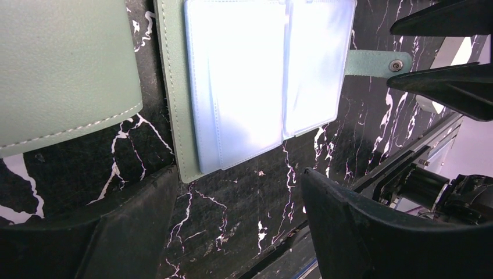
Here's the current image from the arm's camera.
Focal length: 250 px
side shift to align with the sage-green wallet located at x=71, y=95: left by 53 millimeters
